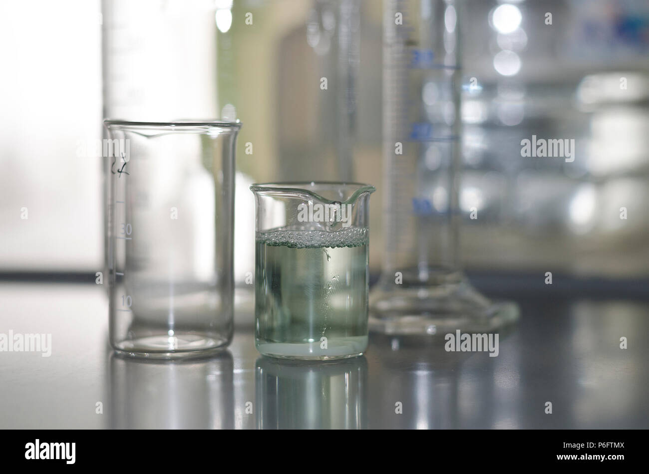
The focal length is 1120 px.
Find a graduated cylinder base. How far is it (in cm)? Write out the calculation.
Location: (437, 309)
Endpoints: (370, 309), (518, 311)
Apparent size = √((518 − 370)² + (311 − 309)²) = 148 px
Actual size ≈ 5.0 cm
Depth = focal length × actual size / apparent size = 1120 × 5.0 / 148 = 37.8 cm
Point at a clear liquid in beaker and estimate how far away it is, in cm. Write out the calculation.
Location: (312, 294)
Endpoints: (308, 358), (315, 230)
Apparent size = √((315 − 308)² + (358 − 230)²) = 128 px
Actual size ≈ 3.8 cm
Depth = focal length × actual size / apparent size = 1120 × 3.8 / 128 = 33.2 cm
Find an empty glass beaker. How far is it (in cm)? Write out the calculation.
Location: (170, 236)
Endpoints: (168, 357), (174, 121)
Apparent size = √((174 − 168)² + (357 − 121)²) = 236 px
Actual size ≈ 7.0 cm
Depth = focal length × actual size / apparent size = 1120 × 7.0 / 236 = 33.2 cm
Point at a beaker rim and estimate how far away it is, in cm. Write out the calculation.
Location: (174, 123)
Endpoints: (104, 123), (241, 123)
Apparent size = 241 − 104 = 137 px
Actual size ≈ 4.1 cm
Depth = focal length × actual size / apparent size = 1120 × 4.1 / 137 = 33.5 cm
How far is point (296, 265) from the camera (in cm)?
32.6
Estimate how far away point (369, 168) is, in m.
0.488
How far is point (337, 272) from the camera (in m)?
0.328
